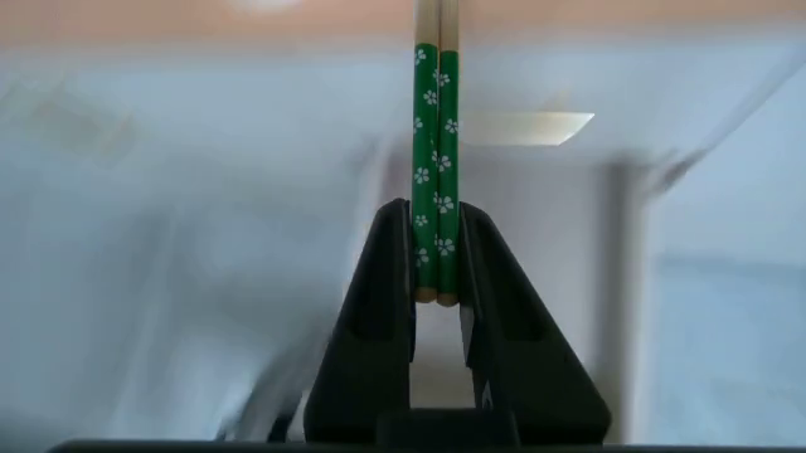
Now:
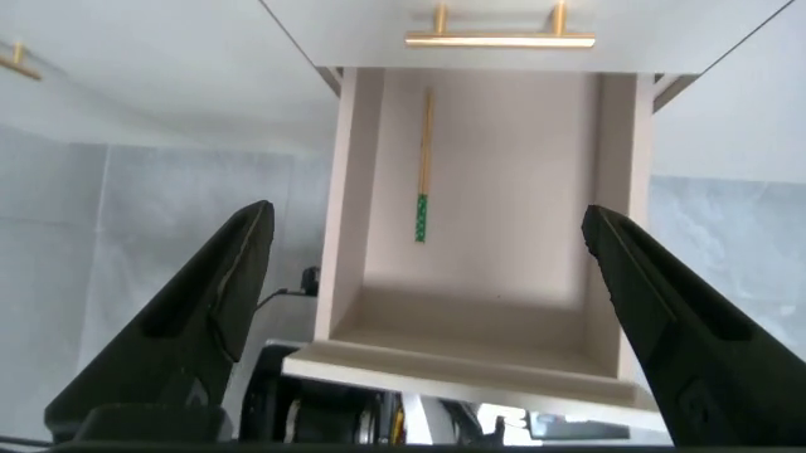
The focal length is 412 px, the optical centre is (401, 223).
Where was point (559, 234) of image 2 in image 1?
[581, 296]
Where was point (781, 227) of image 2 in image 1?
out of view
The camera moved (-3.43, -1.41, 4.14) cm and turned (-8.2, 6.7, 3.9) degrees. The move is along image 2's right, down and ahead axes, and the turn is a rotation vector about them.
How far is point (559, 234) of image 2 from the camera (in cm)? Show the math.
Same point in image 1: (581, 296)
Lens distortion: small
Without the rotation = (581, 296) rotated by (8.2, -6.7, -3.9) degrees = (527, 224)
Shift in x = 527 − 559 = -32 px
Pixels from centre = 527 − 401 = 126 px
Depth = (focal length × move right − pixels from centre × move ahead) / shift = (412 × (-3.43) − 126 × 4.14) / (-32) = (-1413.16 − 521.64) / (-32) = -1934.8 / (-32) = 60.5 cm
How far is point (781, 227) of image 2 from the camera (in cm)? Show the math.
Same point in image 1: out of view, so can't triangulate
Depth ≈ 86.9 cm
